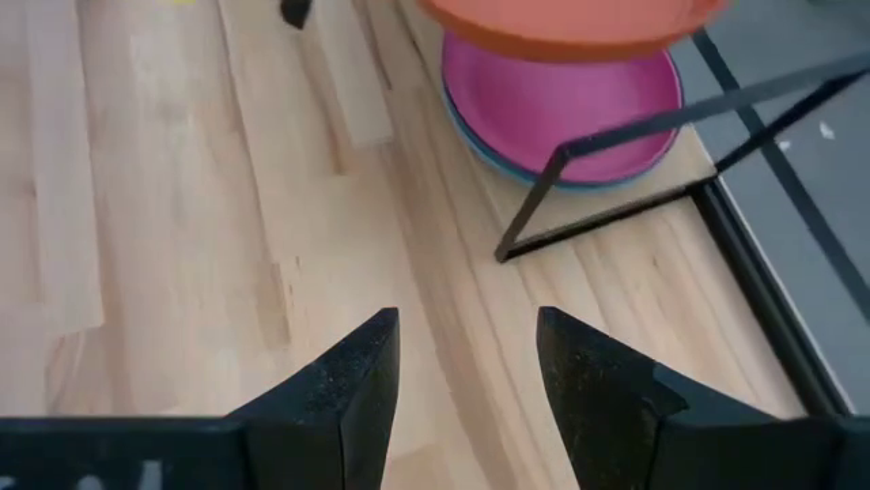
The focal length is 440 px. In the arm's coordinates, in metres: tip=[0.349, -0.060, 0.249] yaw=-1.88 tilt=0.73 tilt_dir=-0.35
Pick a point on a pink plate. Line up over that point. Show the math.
Pink plate: at (564, 109)
Going straight down, the gripper lands at: (437, 388)
Offset right in the picture ≈ 0.100 m
Offset up in the picture ≈ 0.209 m
Picture right, in the arm's axes = (cos(yaw), sin(yaw)) = (cos(-1.88), sin(-1.88)) = (-0.304, -0.953)
Picture up, in the arm's axes = (-sin(yaw), cos(yaw)) = (0.953, -0.304)
Move = offset right * picture right + offset up * picture up = 0.100 * (-0.304, -0.953) + 0.209 * (0.953, -0.304) = (0.169, -0.159) m
Goal = tip + move = (0.349, -0.060) + (0.169, -0.159) = (0.518, -0.219) m
Distance to move = sqrt(0.169^2 + (-0.159)^2) = 0.232 m
Already lined up (within 0.02 m)? 0.232 >= 0.02, so no
